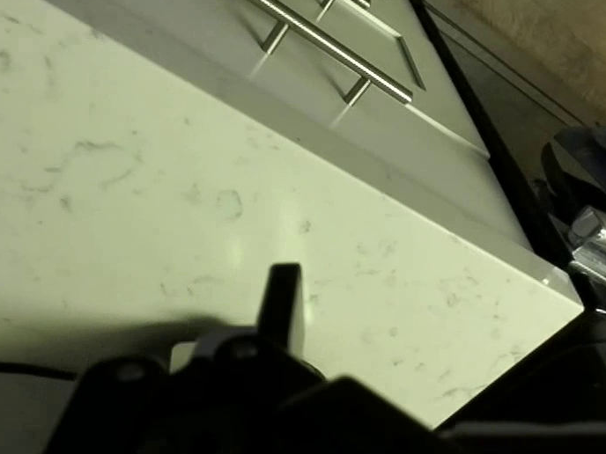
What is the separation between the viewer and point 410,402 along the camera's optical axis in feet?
1.721

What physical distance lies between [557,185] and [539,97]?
69.0cm

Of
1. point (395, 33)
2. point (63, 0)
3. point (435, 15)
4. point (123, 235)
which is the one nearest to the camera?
point (63, 0)

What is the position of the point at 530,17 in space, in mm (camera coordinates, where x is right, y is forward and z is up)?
(468, 1293, 432)

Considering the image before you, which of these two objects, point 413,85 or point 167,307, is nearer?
point 167,307

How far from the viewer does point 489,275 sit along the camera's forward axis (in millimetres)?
437

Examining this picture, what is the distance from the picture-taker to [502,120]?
30.36 inches

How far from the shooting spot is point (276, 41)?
0.473 metres

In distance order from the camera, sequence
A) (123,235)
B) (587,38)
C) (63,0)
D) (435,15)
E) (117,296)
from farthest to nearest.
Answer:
(587,38), (435,15), (117,296), (123,235), (63,0)

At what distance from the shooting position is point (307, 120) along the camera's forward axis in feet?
1.300

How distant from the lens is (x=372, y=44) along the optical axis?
0.710 m

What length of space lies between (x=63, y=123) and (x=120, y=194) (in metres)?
0.051

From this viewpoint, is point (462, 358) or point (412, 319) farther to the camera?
point (462, 358)

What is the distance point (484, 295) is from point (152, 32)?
27.6 cm

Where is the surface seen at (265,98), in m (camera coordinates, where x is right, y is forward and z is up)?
(-0.021, 0.382, 0.075)

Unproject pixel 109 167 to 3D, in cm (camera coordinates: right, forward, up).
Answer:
(-10.7, 37.2, 3.3)

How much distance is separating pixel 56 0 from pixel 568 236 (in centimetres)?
42.8

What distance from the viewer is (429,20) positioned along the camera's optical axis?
3.089ft

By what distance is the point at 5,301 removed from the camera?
0.434 metres

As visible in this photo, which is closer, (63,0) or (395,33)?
(63,0)

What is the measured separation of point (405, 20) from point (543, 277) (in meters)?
0.534

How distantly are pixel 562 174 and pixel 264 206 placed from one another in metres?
0.549

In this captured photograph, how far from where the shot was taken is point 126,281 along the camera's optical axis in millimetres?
427
